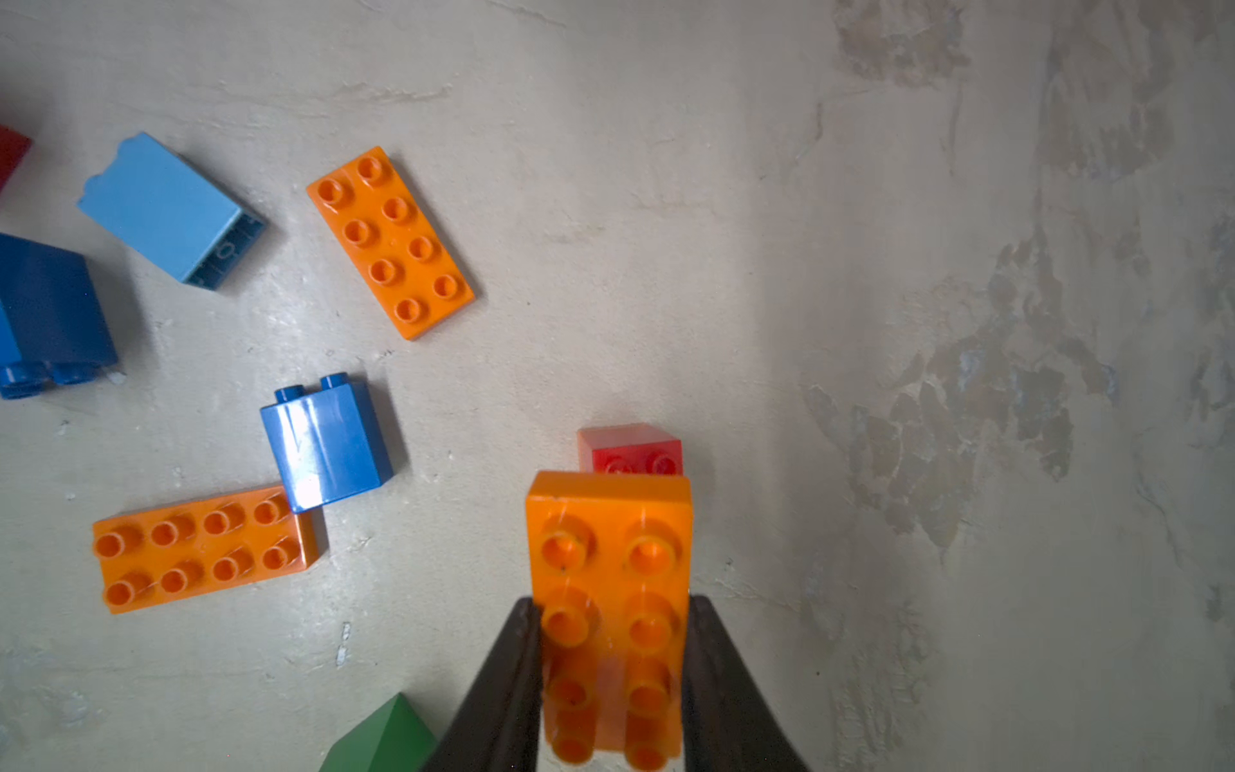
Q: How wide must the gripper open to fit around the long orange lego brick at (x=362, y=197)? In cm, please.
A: 3.2 centimeters
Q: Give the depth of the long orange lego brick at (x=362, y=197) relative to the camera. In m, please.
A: 0.167 meters
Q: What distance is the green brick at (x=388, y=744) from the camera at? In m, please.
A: 0.160 meters
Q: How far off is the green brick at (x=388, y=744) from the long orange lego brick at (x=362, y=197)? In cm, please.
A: 19.1 centimeters
